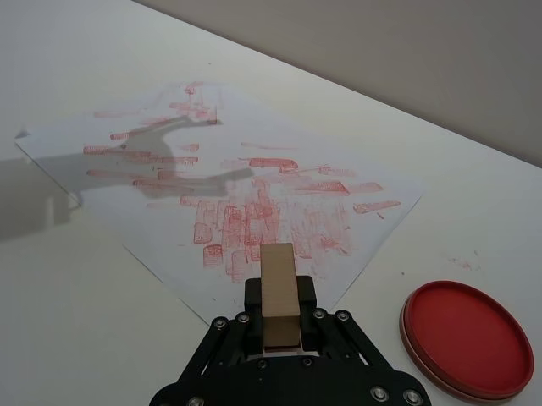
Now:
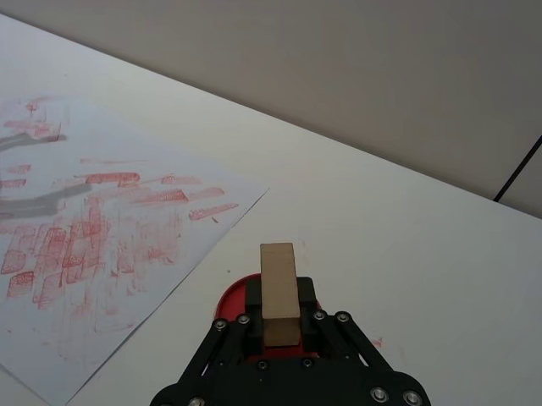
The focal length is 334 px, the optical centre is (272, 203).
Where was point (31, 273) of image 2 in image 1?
[219, 246]
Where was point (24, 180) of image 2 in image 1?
[196, 158]
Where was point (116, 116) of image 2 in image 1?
[263, 104]
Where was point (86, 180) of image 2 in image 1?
[250, 163]
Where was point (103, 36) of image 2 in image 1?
[241, 28]
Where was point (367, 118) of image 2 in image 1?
[529, 123]
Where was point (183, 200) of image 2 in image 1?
[344, 192]
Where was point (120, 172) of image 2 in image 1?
[279, 159]
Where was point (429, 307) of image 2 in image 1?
out of view
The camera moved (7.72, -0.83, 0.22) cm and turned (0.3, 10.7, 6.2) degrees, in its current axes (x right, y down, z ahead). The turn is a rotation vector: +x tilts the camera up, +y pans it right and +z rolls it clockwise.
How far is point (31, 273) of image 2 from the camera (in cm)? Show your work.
Match in image 1: (219, 246)
Lens distortion: small
With the camera's turn undone = (219, 246) rotated by (-0.3, -10.7, -6.2) degrees = (158, 259)
Disparity in x = 158 - 31 = 127 px
Pixels from centre = 158 - 272 = -114 px
Depth = (focal length · move right - pixels from centre · move ahead) / disparity = (334 · 7.72 - (-114) · 0.22) / 127 = (2578.48 - (-25.08)) / 127 = 2603.56 / 127 = 20.5 cm
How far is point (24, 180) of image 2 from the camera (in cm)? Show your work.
Match in image 1: (196, 158)
Lens distortion: small
With the camera's turn undone = (196, 158) rotated by (-0.3, -10.7, -6.2) degrees = (122, 169)
Disparity in x = 122 - 24 = 98 px
Pixels from centre = 122 - 272 = -150 px
Depth = (focal length · move right - pixels from centre · move ahead) / disparity = (334 · 7.72 - (-150) · 0.22) / 98 = (2578.48 - (-33)) / 98 = 2611.48 / 98 = 26.6 cm
